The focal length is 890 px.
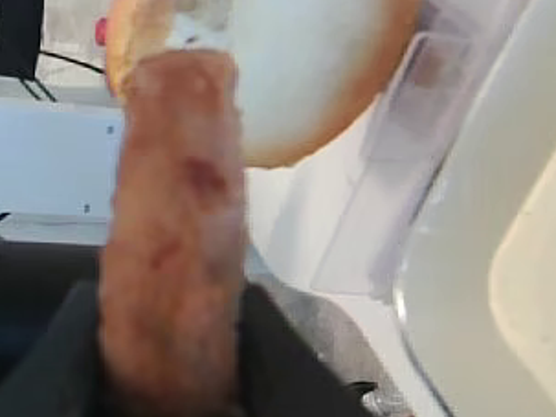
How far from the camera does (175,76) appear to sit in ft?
0.353

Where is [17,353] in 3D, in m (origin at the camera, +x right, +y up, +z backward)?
(-0.111, -0.062, -0.377)

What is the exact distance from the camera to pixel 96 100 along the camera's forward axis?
1.018 m

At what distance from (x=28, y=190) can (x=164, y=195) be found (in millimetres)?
898

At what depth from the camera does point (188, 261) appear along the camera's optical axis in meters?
0.095

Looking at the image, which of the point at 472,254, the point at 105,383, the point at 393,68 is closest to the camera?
the point at 105,383

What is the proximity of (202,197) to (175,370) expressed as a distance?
0.018 m

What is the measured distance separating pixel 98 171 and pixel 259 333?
2.960 ft

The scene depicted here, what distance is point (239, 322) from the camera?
103 mm

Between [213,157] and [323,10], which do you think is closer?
[213,157]

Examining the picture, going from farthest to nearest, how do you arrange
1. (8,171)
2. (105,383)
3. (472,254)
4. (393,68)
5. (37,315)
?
1. (8,171)
2. (37,315)
3. (393,68)
4. (472,254)
5. (105,383)

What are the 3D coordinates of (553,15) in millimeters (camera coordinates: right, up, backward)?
(66, 47, -225)

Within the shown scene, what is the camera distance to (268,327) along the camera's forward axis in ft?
0.341

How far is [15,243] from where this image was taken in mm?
410

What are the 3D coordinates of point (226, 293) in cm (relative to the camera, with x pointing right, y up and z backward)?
(-0.6, -0.9, -9.7)

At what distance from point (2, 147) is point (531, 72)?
776mm

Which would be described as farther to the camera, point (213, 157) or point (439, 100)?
point (439, 100)

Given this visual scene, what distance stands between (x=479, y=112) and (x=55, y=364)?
0.547ft

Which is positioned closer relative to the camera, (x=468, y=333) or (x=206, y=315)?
(x=206, y=315)

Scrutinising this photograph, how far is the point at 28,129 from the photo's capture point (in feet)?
3.039

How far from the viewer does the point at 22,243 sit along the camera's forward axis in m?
0.413

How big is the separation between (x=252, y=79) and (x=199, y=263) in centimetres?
17.8

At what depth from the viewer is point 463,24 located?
27.2 centimetres
